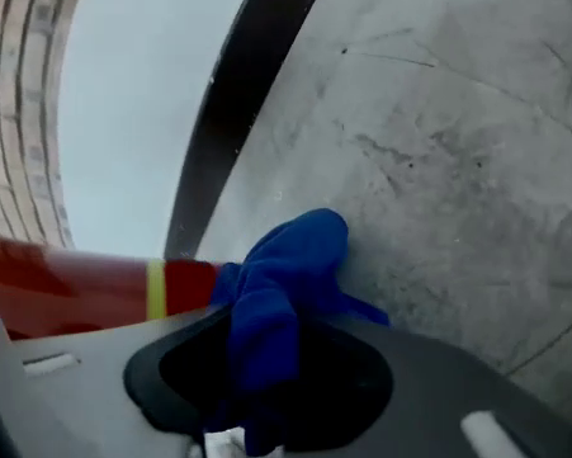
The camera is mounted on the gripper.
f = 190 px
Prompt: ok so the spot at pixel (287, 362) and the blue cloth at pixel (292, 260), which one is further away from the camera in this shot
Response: the blue cloth at pixel (292, 260)

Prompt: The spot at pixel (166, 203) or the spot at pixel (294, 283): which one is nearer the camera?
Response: the spot at pixel (294, 283)

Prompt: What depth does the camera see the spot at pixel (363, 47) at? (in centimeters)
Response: about 12.0 cm

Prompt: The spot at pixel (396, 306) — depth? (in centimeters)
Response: about 10.3 cm

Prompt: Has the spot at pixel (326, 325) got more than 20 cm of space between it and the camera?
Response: no

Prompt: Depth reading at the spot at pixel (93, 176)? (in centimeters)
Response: about 25.4 cm

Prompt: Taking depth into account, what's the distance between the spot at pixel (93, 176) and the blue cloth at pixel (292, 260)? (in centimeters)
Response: about 41.6 cm

